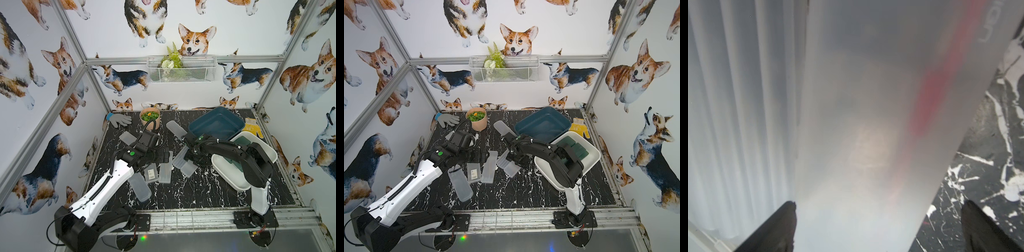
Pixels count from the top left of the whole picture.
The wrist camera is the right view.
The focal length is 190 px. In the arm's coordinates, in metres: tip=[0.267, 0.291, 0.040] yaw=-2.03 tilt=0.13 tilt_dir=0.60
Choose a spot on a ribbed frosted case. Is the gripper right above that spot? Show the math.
Ribbed frosted case: at (715, 43)
Where the gripper would land: (885, 169)
Offset right in the picture: about -0.087 m
Offset up in the picture: about 0.068 m
Picture right, in the arm's axes = (cos(yaw), sin(yaw)) = (cos(-2.03), sin(-2.03)) = (-0.443, -0.896)
Picture up, in the arm's axes = (-sin(yaw), cos(yaw)) = (0.896, -0.443)
Move = offset right * picture right + offset up * picture up = -0.087 * (-0.443, -0.896) + 0.068 * (0.896, -0.443) = (0.099, 0.048) m
Target = tip + move = (0.267, 0.291) + (0.099, 0.048) = (0.366, 0.339) m
Length of the move = sqrt(0.099^2 + 0.048^2) = 0.110 m
Lined up (within 0.02 m)? 0.110 >= 0.02, so no
